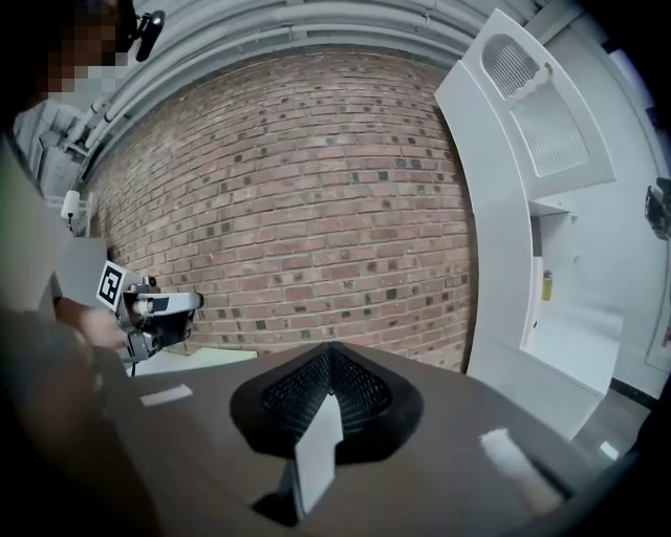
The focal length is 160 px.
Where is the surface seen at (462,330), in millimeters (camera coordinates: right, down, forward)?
(639, 326, 647)

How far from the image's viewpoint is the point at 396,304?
0.613 m

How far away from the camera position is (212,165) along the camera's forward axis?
0.524 meters

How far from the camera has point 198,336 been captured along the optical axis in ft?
1.908

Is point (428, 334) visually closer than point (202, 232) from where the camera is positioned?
No

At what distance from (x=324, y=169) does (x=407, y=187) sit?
338mm

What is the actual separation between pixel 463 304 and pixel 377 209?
2.003 ft

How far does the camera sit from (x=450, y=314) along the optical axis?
63.3 centimetres

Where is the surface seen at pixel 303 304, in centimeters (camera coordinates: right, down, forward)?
(-12.8, 14.7, 59.4)

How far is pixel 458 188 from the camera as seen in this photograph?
58.4 cm

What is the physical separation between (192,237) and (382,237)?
2.644 feet

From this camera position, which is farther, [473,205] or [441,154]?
[441,154]

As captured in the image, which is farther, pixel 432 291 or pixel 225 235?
pixel 432 291

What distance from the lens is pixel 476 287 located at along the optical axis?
0.630 m

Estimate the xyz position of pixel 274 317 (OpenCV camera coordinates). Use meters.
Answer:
(-0.250, 0.202, 0.592)

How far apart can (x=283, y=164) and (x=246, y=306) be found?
589mm

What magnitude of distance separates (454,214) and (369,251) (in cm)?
43.7

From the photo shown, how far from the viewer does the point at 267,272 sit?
1.891 ft

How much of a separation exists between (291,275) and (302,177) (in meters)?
0.375

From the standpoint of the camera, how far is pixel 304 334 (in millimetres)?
604

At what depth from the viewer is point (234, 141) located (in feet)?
1.705
